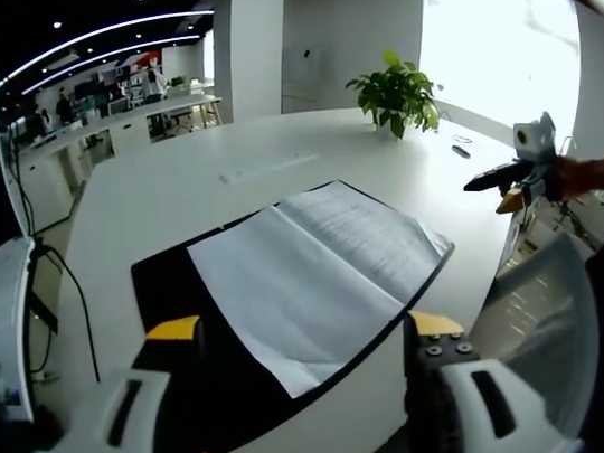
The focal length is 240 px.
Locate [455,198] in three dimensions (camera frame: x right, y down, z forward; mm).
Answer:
(399, -67, 517)

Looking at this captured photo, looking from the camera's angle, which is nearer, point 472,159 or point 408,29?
point 472,159

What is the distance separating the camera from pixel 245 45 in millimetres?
2132

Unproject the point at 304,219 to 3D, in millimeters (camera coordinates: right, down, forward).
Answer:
(5, -12, 416)

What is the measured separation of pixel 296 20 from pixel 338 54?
1.104m

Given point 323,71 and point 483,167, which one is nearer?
point 483,167

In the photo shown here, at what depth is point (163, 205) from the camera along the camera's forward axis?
468mm

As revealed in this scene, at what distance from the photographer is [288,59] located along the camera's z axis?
10.009ft

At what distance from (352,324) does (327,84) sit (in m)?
3.385

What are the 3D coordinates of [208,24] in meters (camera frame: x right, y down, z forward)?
(-2.606, -5.499, 4.305)

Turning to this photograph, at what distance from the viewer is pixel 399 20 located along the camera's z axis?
1720 millimetres

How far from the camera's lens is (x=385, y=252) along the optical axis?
1.166 ft

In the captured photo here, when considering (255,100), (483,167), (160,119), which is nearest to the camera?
(483,167)

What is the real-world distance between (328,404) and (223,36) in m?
3.238

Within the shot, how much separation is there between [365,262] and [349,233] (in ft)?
0.220

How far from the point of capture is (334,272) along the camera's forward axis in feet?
1.072

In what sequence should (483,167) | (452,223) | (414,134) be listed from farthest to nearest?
1. (414,134)
2. (483,167)
3. (452,223)

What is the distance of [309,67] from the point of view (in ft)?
9.424

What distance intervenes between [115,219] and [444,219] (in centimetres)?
73.8

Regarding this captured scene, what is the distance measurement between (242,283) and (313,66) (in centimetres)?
344.3

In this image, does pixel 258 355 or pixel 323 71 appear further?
pixel 323 71

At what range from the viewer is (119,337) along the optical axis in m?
0.221

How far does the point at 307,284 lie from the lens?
12.33 inches
